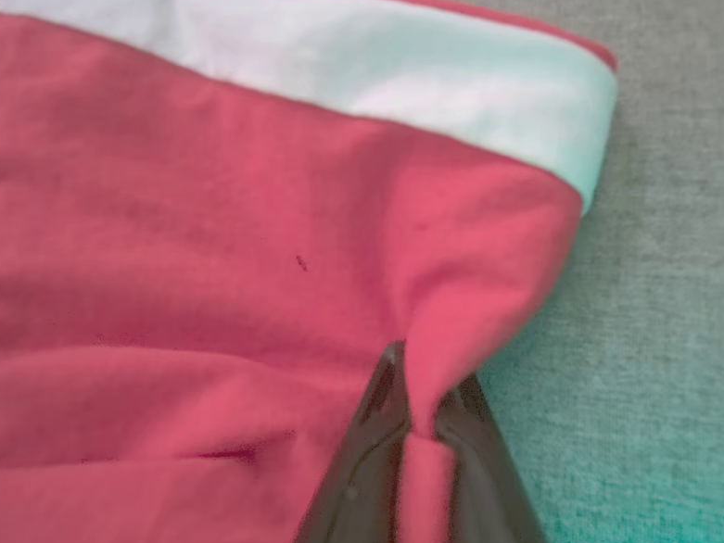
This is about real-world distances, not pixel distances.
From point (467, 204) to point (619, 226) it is 3.4 cm.
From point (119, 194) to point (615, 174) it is 11.3 cm.
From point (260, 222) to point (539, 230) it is 6.1 cm.
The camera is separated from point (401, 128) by 9.9 cm.
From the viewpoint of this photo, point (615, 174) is 9.7 cm away.
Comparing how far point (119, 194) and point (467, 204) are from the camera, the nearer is point (467, 204).
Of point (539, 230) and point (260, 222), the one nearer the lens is point (539, 230).
